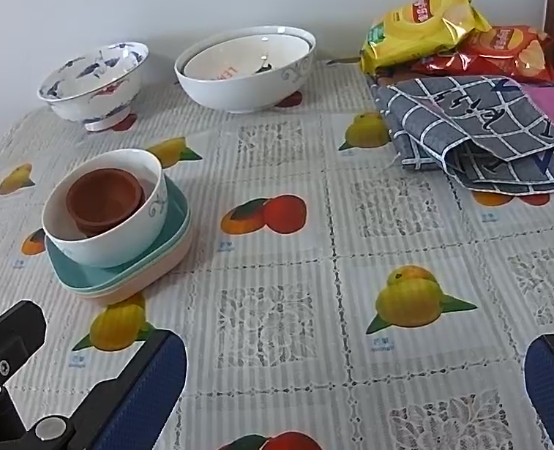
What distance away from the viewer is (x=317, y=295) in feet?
1.18

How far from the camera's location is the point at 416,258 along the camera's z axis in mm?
369

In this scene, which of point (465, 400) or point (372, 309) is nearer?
point (465, 400)

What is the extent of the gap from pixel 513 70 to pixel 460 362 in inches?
16.09

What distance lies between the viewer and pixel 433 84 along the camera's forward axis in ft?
1.61

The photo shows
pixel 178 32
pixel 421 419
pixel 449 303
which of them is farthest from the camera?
pixel 178 32

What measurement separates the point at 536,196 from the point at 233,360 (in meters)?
0.32

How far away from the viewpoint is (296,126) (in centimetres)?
53.1

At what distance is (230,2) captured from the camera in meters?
0.65

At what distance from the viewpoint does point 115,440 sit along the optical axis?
8.1cm

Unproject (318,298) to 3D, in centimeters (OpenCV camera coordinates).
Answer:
(3.3, 5.8, 35.6)

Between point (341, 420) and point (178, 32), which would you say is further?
point (178, 32)

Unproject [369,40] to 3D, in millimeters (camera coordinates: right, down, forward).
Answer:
(121, -253, 572)

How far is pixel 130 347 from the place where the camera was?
0.35 meters

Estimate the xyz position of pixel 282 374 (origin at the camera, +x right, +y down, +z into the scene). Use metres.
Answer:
(0.001, 0.106, 0.309)

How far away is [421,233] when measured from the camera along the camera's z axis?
0.39 m

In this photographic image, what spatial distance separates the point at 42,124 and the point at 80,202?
400 mm

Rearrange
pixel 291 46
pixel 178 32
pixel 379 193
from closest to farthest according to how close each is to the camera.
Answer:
pixel 379 193 → pixel 291 46 → pixel 178 32

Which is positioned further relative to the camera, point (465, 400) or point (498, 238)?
point (498, 238)

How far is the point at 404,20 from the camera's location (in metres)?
0.56

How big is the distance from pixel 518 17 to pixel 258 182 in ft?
1.84

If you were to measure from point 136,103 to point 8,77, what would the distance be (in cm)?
29.8

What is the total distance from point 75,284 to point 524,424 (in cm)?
35.7
